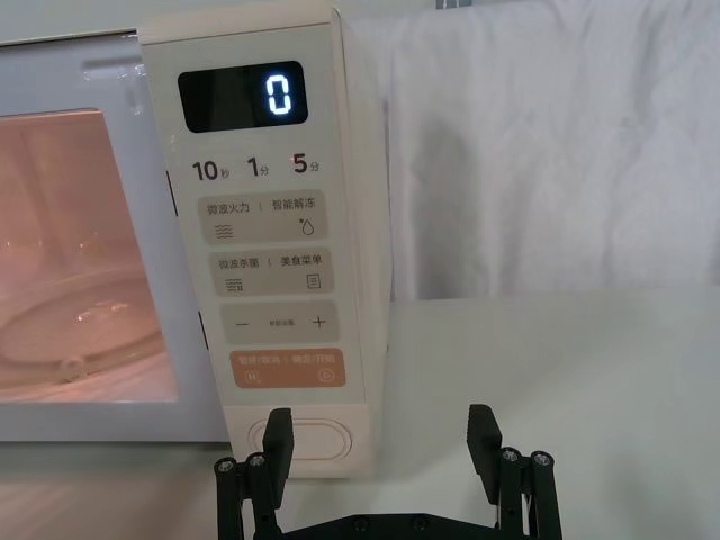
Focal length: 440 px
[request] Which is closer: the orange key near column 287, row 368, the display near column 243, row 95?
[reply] display
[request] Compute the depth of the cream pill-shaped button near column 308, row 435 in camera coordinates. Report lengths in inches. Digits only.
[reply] 9.6
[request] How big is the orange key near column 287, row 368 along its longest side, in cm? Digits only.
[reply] 5.8
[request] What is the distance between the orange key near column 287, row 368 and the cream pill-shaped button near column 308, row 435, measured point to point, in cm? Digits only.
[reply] 4.4
